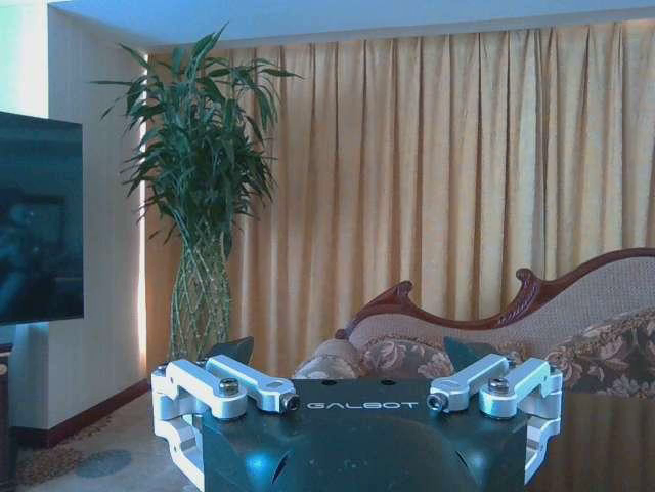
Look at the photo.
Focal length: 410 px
[request] How far away does the surface at <489, 220> sit from the point where this was shot in meters? Reply in plain English.
[reply] From where the picture was taken, the surface at <489, 220> is about 2.38 m away.
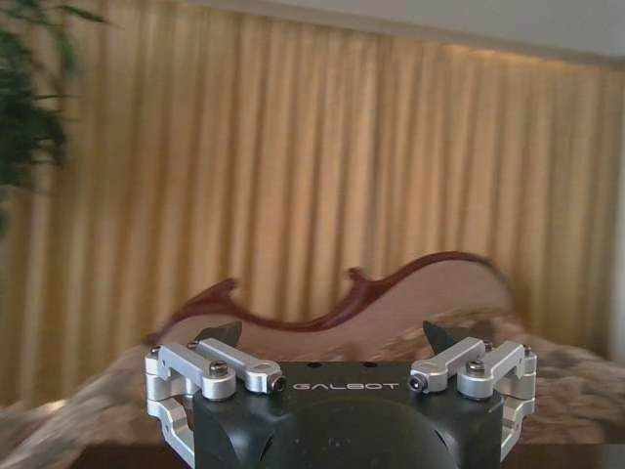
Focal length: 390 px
[request] How far away does the surface at <157, 263> sit from the point where this was shot in meters? Reply in plain English.
[reply] From where the picture was taken, the surface at <157, 263> is about 2.15 m away.
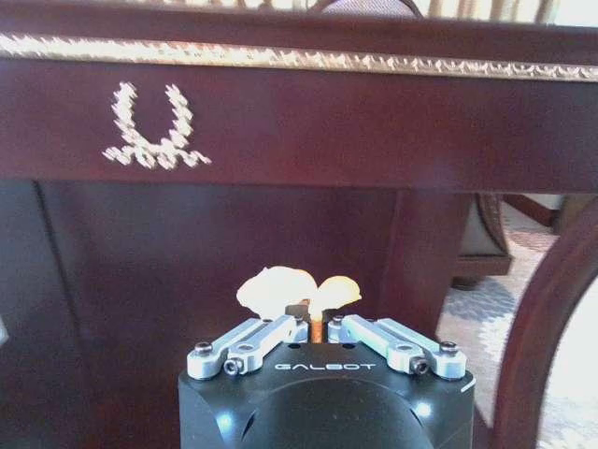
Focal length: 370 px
[request] How far away does the surface at <226, 45> sit from the point where this was shot in meters? Reply in plain English.
[reply] From where the picture was taken, the surface at <226, 45> is about 0.29 m away.
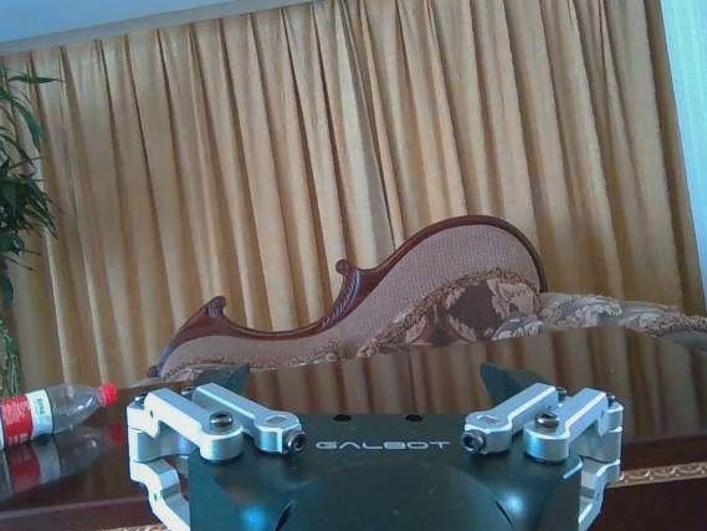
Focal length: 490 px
[request] How far away does the surface at <436, 340> sit from the point where this was shot in meters? Reply in plain English.
[reply] From where the picture was taken, the surface at <436, 340> is about 1.73 m away.
